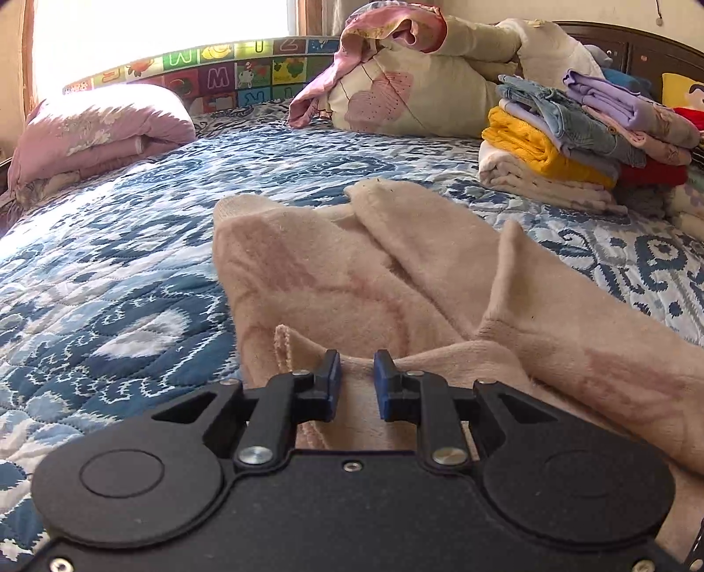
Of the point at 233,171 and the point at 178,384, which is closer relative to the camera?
the point at 178,384

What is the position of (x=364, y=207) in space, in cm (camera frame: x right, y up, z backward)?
(1.0, 6.9, -29.1)

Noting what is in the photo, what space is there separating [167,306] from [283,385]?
0.563 ft

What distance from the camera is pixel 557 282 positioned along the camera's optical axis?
19.4 cm

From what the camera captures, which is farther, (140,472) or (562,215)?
(562,215)

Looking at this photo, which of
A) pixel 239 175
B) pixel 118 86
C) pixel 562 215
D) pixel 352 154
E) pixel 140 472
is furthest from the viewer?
pixel 118 86

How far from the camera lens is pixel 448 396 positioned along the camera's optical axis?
3.33 inches

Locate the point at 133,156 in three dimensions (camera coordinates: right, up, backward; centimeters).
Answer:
(-65.8, 37.9, -76.3)

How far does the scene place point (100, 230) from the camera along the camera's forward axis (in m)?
0.37

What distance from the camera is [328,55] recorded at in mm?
1323

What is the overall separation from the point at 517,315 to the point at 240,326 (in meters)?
0.15

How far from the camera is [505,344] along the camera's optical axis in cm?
15.3

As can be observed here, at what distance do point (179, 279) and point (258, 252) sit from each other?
93mm

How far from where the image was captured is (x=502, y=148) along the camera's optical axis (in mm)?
457

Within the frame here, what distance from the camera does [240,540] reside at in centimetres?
3.8

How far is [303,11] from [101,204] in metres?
1.42

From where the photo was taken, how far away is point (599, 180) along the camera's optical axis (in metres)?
0.38

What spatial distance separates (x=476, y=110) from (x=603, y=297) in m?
0.72

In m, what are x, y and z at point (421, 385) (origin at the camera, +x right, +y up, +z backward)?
(0.021, -0.031, -0.095)

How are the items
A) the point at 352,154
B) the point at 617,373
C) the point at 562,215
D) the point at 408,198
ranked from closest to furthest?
the point at 617,373 < the point at 408,198 < the point at 562,215 < the point at 352,154

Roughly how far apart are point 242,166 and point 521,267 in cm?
52.8

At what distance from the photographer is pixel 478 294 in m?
0.19

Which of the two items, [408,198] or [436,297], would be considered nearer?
[436,297]
